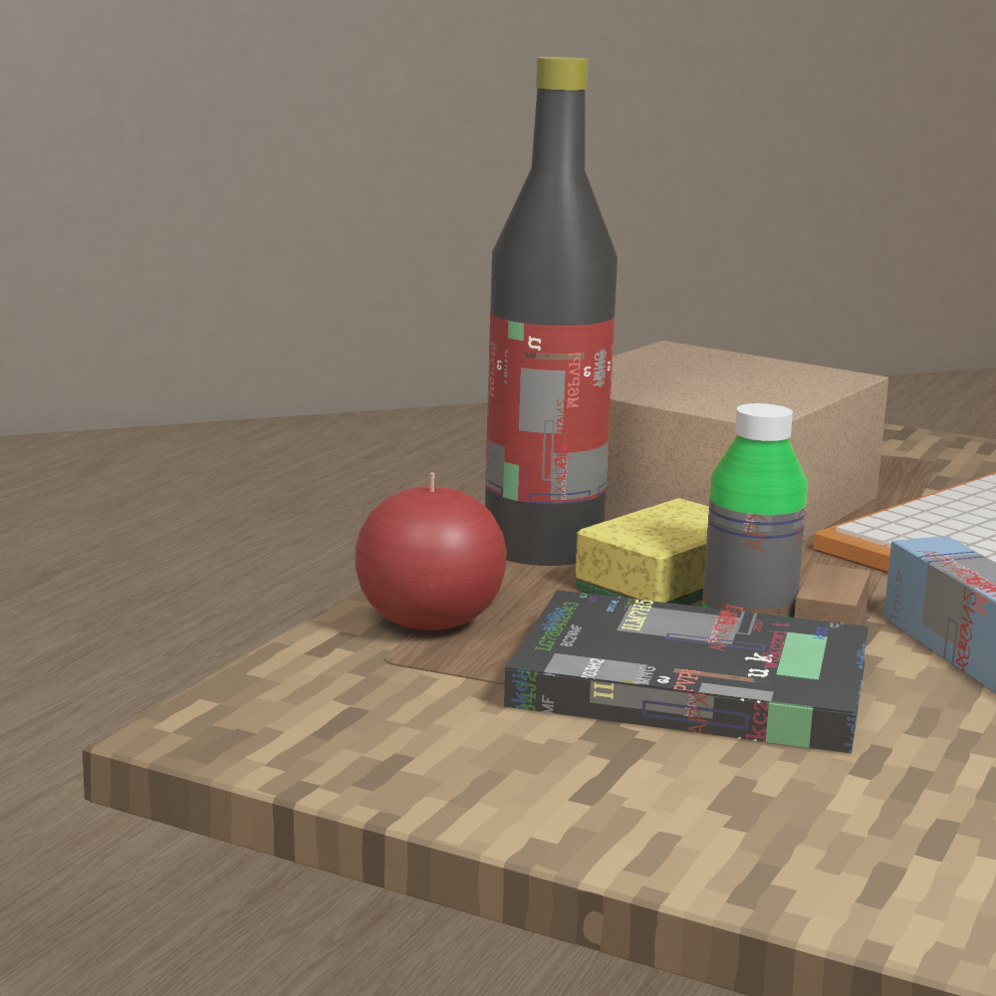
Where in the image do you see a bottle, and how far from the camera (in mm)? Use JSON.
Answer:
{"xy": [756, 517], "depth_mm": 919}

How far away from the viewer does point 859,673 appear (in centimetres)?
85.1

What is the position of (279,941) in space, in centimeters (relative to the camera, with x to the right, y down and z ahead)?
(-26.5, 53.9, 208.0)

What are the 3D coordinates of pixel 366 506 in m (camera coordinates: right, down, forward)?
(-0.289, 0.019, 3.751)

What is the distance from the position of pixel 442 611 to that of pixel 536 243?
23.2 centimetres

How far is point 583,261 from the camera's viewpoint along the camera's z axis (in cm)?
100.2

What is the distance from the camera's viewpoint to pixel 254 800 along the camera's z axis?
2.485ft

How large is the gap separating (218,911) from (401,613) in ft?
4.390

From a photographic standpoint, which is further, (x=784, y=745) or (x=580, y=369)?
(x=580, y=369)

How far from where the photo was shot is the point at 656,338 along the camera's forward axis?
15.772 ft

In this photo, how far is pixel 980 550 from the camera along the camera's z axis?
1.054 m

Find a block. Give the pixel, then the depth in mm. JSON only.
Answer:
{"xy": [834, 595], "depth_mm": 942}

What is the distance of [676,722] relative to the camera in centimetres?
83.0

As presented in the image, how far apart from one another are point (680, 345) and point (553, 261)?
285 millimetres

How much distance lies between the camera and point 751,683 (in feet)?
2.741

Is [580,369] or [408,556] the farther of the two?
[580,369]

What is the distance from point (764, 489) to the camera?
3.001ft

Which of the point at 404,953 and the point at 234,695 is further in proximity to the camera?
the point at 404,953

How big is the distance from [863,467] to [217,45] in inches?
129.03
